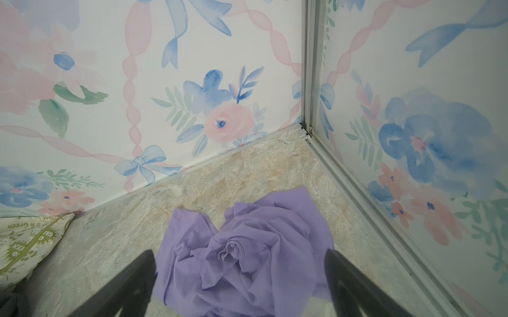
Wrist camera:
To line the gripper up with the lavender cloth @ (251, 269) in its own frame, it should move 1.9 cm right and 19.4 cm down.
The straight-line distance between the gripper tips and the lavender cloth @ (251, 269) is 22.9 cm.
